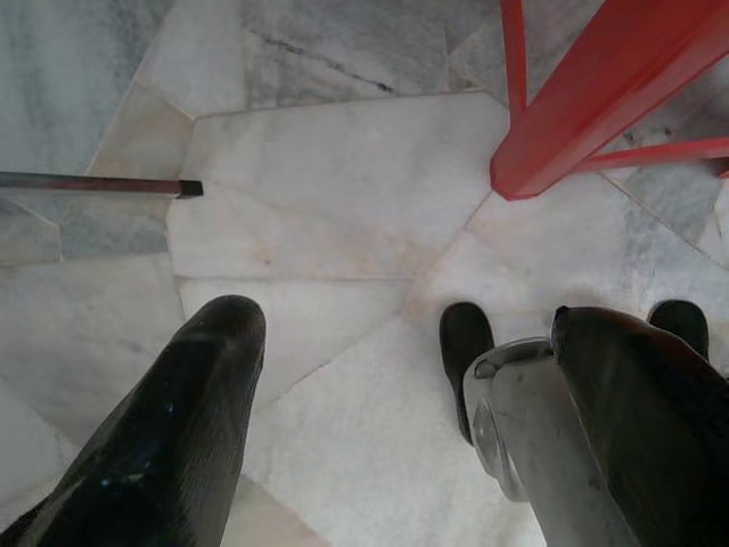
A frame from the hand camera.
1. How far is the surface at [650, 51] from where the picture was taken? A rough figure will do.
approximately 28 cm
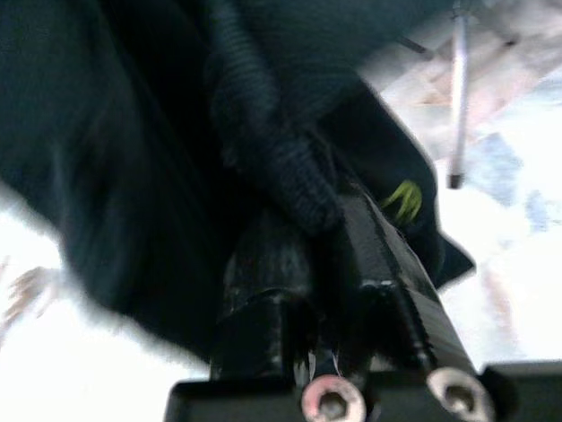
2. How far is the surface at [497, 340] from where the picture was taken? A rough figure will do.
approximately 67 cm
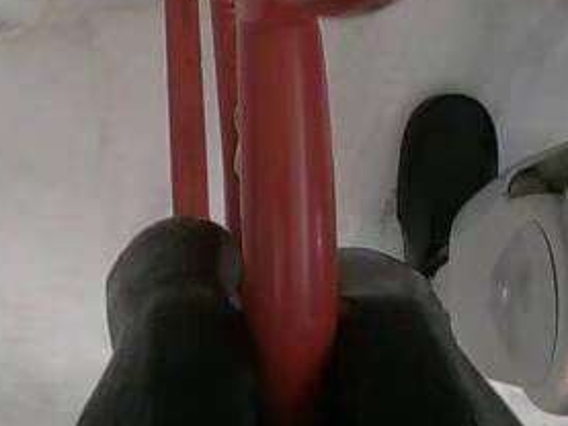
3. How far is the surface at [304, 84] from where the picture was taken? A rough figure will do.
approximately 7 cm
